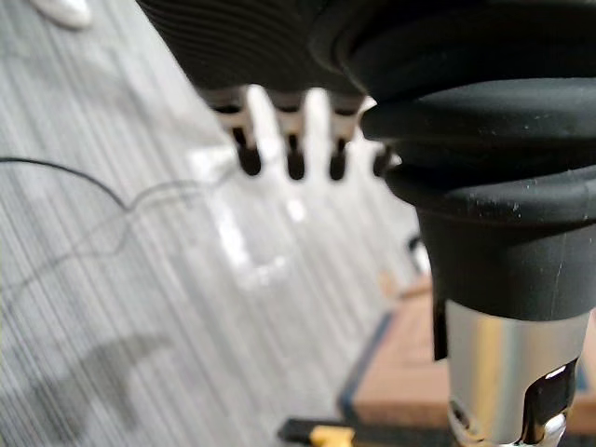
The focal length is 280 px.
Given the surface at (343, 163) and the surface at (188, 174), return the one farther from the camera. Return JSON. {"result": "surface at (188, 174)"}
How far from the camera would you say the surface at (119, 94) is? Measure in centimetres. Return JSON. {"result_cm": 66}
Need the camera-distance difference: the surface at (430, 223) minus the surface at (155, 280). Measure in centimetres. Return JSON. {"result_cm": -53}
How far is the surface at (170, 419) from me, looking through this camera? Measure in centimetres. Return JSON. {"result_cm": 53}
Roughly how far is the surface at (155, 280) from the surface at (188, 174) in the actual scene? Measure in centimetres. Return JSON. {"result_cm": 28}
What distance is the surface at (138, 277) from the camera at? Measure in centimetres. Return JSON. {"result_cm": 57}
